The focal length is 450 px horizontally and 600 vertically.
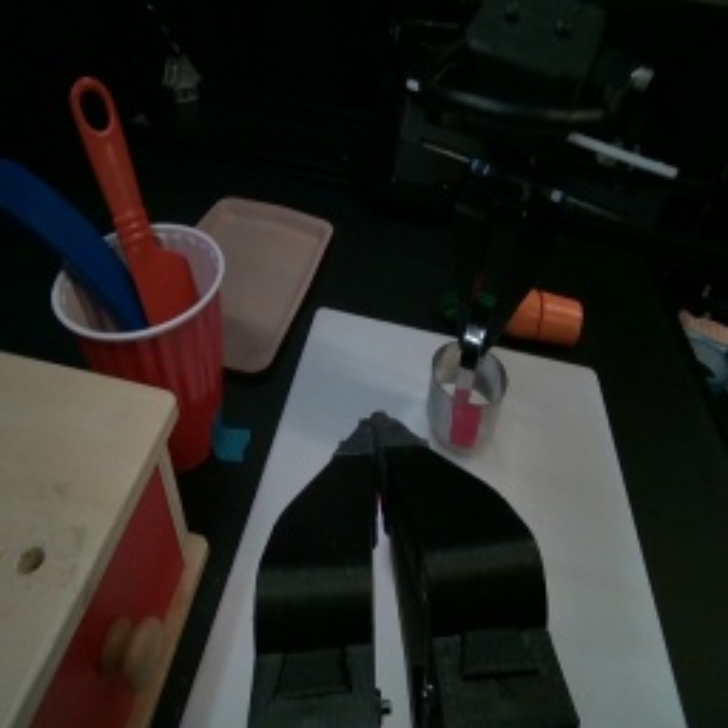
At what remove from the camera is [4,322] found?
1.285 ft

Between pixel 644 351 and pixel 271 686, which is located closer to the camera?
pixel 271 686

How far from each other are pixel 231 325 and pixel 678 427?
0.400m

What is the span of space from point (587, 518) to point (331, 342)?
0.232 m

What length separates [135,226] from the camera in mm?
277

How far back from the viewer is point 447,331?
432 millimetres

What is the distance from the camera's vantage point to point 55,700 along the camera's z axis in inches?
6.25

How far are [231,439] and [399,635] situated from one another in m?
0.160

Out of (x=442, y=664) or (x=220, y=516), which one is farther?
(x=220, y=516)

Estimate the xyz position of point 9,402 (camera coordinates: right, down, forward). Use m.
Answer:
(-0.161, 0.011, 0.198)

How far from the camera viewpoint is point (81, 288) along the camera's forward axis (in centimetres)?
26.7

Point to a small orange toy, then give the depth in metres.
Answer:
[550, 314], 0.406 metres

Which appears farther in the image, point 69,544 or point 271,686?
point 69,544

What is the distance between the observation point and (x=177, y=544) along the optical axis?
0.812 feet

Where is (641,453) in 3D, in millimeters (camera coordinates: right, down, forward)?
(224, 51, 360)

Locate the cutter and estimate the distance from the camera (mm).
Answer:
(464, 399), 302 mm

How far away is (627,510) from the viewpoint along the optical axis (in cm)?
32.5

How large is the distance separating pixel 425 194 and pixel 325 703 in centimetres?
54.5

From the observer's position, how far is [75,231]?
0.838ft
